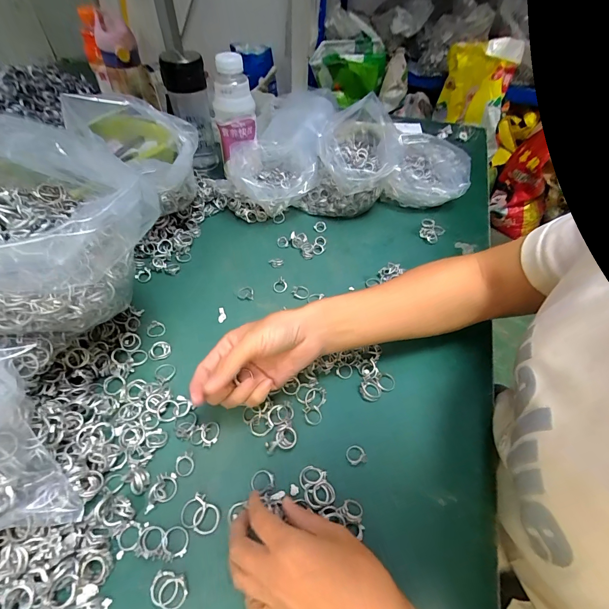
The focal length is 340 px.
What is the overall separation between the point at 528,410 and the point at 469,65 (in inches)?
61.63

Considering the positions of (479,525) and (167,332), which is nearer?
(479,525)

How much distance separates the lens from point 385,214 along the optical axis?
1.973ft

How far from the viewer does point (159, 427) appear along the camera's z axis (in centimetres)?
34.6

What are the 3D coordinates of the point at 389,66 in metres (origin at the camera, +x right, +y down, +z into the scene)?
(0.375, -1.054, 1.506)

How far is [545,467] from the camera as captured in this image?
20.7 centimetres

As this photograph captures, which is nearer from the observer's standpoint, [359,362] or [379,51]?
[359,362]

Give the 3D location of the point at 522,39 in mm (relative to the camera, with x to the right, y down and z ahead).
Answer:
(812, -990, 1270)

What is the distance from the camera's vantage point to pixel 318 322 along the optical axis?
316 millimetres

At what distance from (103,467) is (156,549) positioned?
8.7 cm

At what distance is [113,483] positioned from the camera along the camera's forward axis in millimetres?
312

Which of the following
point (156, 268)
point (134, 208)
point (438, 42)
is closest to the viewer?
point (134, 208)

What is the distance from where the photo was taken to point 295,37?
753mm

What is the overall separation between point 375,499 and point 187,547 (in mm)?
166

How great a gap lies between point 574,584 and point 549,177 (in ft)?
5.974

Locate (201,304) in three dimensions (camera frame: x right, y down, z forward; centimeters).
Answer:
(-13.7, 0.0, 45.5)

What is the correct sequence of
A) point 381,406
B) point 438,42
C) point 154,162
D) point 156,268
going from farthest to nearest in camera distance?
point 438,42
point 156,268
point 154,162
point 381,406

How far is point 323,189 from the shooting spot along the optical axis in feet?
1.849

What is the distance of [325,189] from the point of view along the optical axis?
22.05 inches

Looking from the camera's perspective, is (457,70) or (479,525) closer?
(479,525)

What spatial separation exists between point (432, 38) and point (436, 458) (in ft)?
5.969

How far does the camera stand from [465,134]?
2.540 feet

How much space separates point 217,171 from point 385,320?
519mm
